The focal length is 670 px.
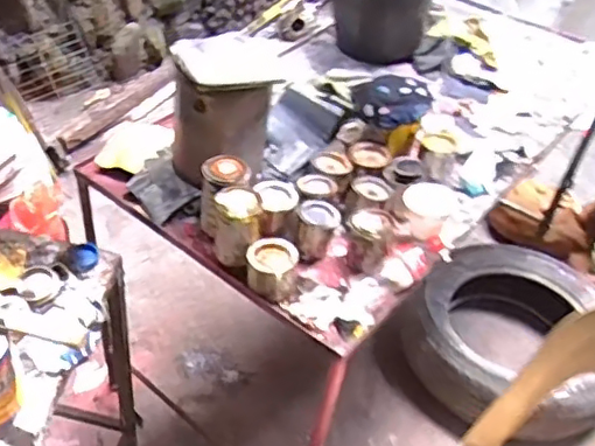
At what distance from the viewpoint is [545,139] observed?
1493mm

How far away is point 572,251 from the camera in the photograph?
2209 mm

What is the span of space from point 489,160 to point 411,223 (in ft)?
0.991

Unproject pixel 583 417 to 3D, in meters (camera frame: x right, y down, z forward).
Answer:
(0.674, 0.464, 1.682)

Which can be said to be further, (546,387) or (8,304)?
(546,387)

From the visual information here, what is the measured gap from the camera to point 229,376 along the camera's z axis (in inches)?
69.73

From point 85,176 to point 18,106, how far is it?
1071mm

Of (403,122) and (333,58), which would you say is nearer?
(403,122)

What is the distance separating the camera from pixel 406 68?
1693 mm

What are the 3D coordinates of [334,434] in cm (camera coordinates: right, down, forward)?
(8.7, 52.6, 167.8)

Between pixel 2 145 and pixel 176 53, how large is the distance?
101.2cm

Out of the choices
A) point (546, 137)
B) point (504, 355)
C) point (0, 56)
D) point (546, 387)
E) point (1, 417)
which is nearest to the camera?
point (1, 417)

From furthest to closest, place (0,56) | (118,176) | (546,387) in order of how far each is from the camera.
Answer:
(0,56), (118,176), (546,387)

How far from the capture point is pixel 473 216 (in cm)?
127.0

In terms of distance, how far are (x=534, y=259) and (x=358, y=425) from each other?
28.94 inches

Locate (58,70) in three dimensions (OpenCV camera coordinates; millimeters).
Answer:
(-924, -588, 2536)

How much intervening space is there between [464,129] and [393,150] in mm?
234

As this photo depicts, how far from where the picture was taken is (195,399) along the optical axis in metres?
1.699

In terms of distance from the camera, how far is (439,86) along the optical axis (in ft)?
5.358

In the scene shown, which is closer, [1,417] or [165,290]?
[1,417]

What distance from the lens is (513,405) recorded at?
3.741ft

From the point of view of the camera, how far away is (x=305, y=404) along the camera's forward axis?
1.765m

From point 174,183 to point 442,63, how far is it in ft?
2.592
